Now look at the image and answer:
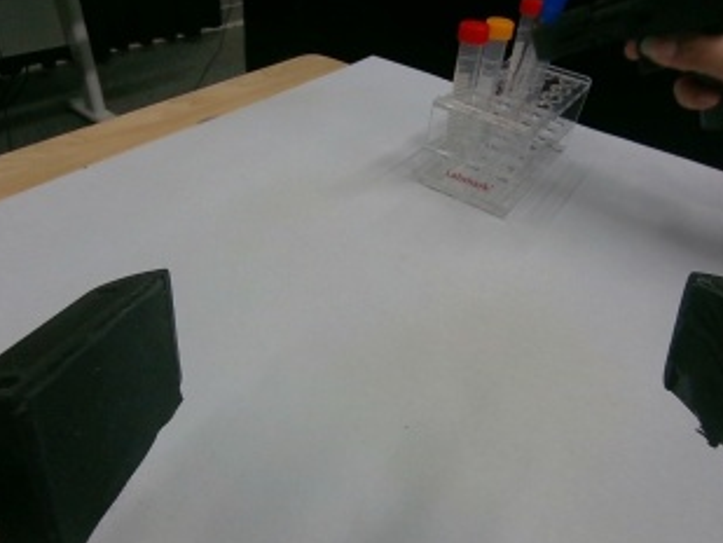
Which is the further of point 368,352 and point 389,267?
point 389,267

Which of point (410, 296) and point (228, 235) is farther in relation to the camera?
point (228, 235)

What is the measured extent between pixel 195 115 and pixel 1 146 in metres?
1.373

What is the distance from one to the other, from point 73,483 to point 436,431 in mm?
202

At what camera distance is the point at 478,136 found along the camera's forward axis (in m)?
0.385

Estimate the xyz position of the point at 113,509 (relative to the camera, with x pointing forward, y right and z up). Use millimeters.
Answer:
(205, -100, -96)

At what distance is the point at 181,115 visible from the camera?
0.518 meters

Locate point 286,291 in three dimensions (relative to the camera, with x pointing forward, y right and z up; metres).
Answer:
(0.310, -0.045, -0.012)

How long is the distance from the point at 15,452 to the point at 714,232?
19.23 inches

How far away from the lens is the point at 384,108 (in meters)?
0.534

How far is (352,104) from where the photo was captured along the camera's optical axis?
536 mm

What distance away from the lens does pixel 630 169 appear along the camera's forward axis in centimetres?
48.7

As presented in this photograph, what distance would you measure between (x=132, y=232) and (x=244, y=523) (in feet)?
0.695

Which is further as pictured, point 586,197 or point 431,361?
point 586,197

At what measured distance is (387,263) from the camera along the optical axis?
34.1 cm

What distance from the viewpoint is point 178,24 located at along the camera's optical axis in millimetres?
2317

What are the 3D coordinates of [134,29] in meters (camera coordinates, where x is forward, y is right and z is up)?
(2.161, -0.963, 1.030)

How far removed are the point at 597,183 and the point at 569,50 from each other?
14.4cm

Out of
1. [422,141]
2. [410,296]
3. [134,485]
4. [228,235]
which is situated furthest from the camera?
[422,141]

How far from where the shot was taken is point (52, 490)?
0.061 meters

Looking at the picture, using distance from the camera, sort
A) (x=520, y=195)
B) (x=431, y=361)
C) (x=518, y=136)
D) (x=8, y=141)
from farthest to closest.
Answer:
(x=8, y=141) → (x=520, y=195) → (x=518, y=136) → (x=431, y=361)

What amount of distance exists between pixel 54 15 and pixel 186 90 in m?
0.506

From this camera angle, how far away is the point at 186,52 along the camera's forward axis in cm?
227.5
